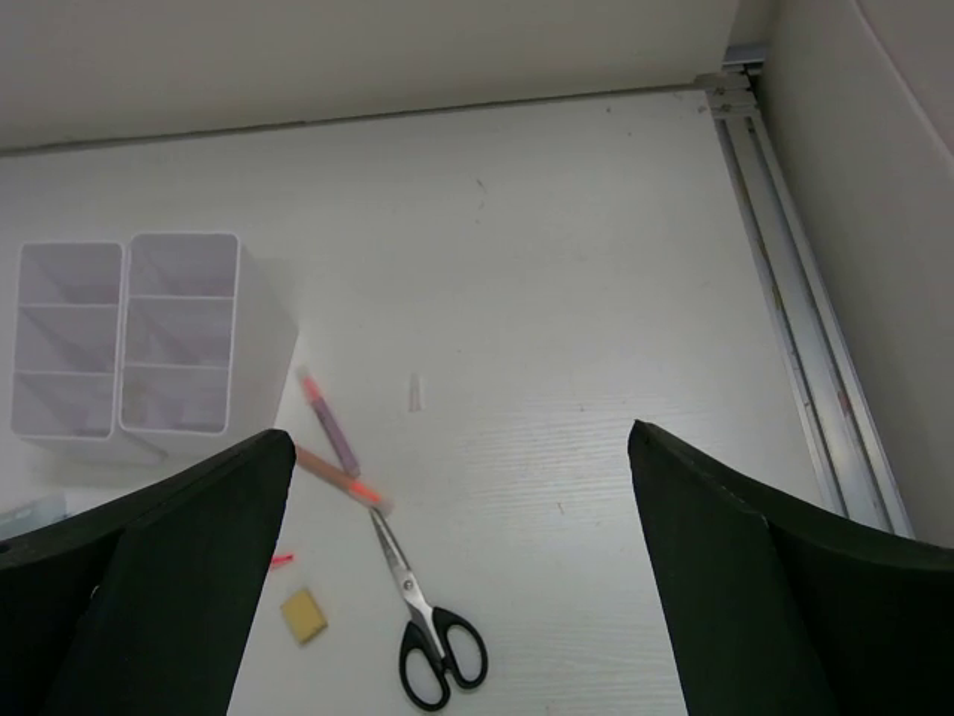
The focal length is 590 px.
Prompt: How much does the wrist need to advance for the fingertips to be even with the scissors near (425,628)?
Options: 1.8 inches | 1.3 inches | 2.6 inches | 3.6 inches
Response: 1.8 inches

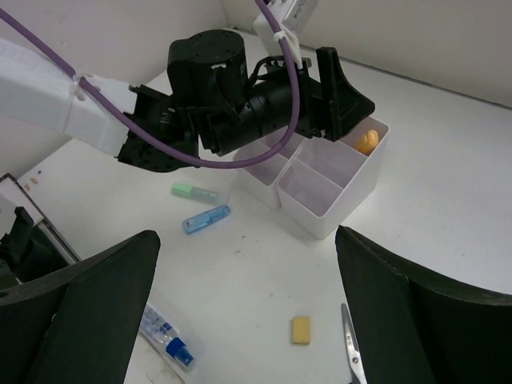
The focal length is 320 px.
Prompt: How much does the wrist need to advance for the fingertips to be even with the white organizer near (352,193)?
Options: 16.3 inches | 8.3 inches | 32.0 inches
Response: 8.3 inches

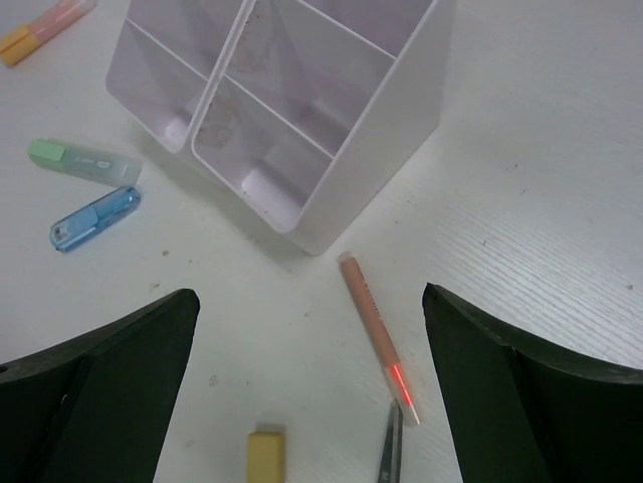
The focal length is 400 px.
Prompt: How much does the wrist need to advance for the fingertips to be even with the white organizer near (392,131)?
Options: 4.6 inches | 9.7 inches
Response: 4.6 inches

